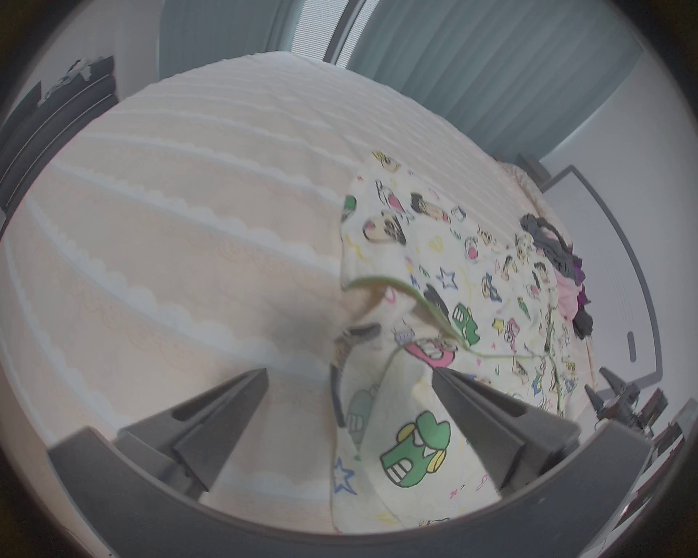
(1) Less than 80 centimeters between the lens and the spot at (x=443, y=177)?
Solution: yes
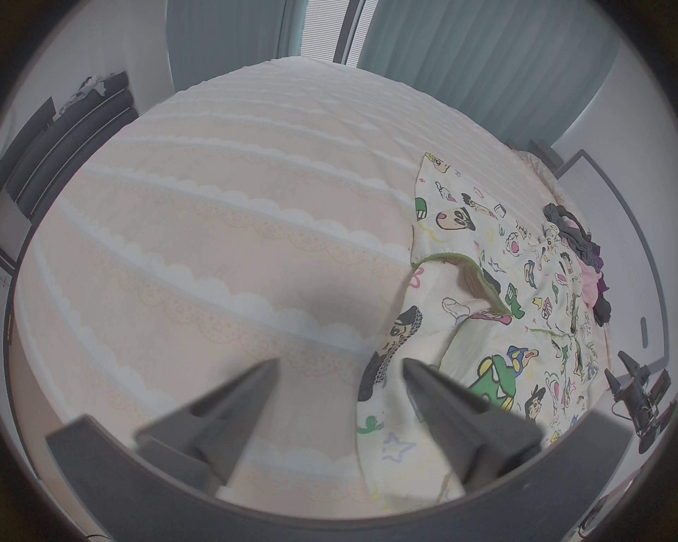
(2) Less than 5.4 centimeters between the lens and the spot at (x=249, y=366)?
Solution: no
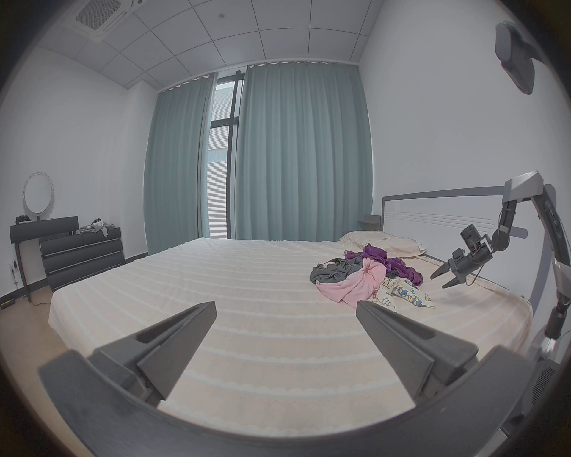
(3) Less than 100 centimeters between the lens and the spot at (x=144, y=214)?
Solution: no
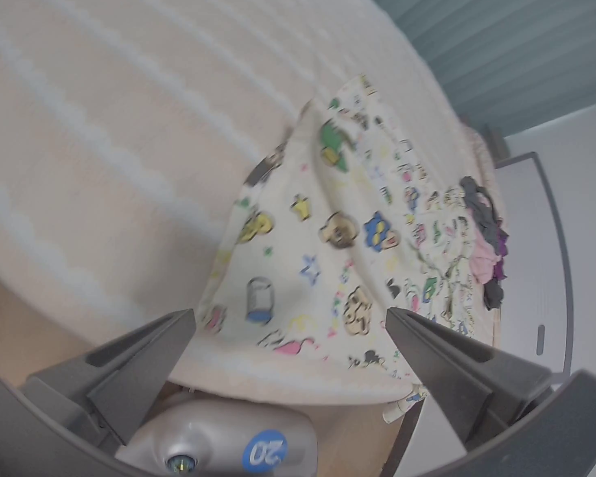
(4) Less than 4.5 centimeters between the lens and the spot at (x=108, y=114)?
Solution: no
